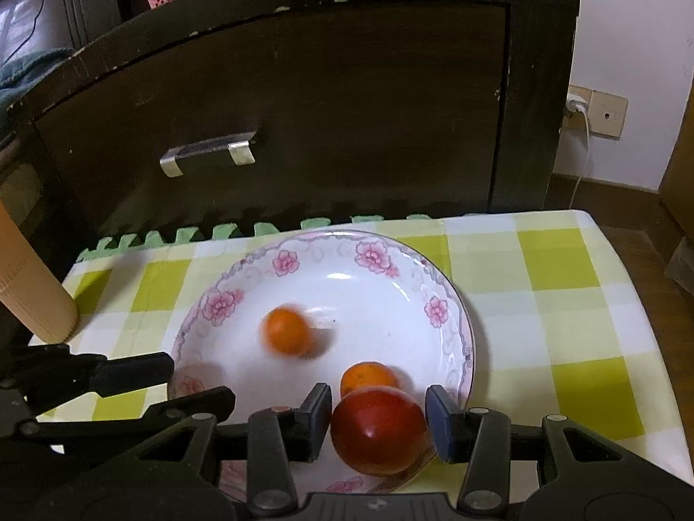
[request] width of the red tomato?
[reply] 3.5 cm.
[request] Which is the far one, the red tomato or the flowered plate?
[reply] The flowered plate.
